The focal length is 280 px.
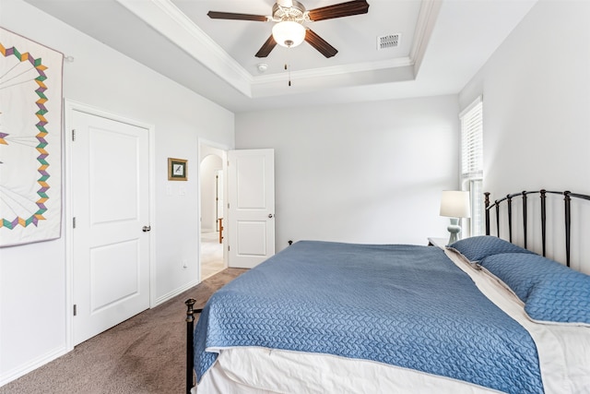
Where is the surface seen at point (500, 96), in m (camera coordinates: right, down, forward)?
(1.88, -0.92, 2.57)

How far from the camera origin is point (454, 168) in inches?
160

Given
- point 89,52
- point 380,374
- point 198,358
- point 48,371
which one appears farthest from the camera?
point 89,52

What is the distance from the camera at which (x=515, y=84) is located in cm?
228

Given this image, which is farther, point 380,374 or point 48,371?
point 48,371

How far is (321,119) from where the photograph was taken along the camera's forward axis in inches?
180

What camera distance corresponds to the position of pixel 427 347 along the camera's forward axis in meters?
1.23

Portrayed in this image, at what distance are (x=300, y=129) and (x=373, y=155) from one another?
1279 mm

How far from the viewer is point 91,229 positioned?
2.57 m

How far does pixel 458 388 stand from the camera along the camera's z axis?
120 cm

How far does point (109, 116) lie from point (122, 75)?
1.61 feet

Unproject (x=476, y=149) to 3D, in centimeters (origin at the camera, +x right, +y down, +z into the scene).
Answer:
(221, -57, 342)

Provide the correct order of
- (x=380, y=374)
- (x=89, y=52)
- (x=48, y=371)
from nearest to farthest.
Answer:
1. (x=380, y=374)
2. (x=48, y=371)
3. (x=89, y=52)

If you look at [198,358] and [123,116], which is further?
[123,116]

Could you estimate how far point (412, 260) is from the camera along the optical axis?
90.1 inches

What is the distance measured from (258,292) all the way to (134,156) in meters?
2.29

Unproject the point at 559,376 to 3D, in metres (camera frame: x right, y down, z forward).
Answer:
(1.06, 0.71, 1.12)

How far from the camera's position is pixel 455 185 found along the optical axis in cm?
406

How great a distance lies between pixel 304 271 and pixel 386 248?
3.67 feet

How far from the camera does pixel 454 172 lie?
405 cm

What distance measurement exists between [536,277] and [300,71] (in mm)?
3422

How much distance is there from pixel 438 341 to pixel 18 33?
328 centimetres

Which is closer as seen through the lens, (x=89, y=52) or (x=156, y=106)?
(x=89, y=52)
